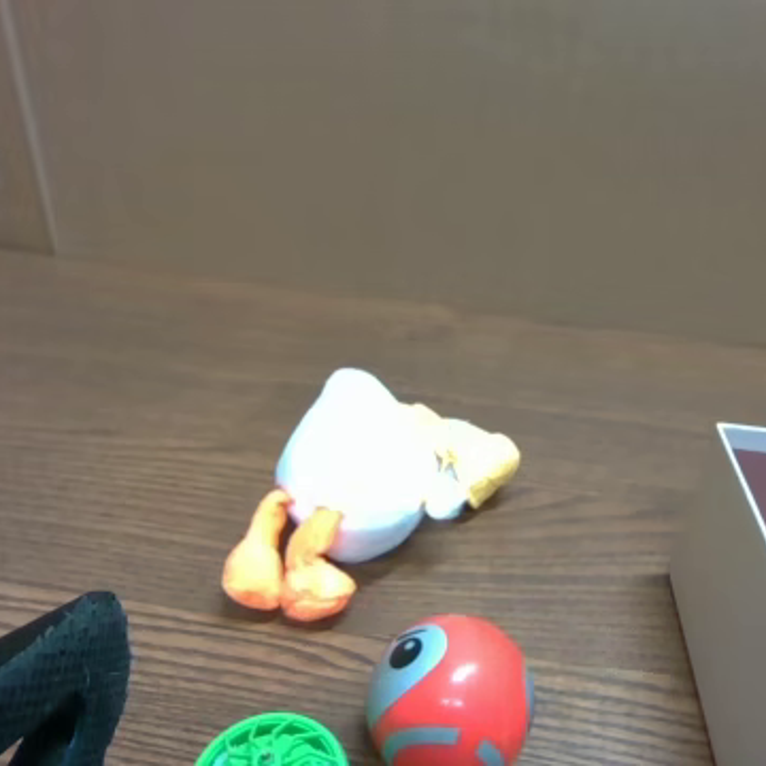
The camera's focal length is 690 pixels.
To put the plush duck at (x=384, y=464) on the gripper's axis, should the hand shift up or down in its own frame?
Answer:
down
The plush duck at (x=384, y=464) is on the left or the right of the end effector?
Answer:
left
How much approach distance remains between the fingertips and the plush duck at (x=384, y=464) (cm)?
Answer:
20 centimeters
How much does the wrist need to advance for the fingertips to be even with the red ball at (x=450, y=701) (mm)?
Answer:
81 millimeters
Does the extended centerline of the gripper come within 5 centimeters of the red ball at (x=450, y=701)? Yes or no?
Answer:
no
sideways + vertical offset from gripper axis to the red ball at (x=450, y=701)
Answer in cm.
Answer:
left: 1 centimeter, down: 11 centimeters
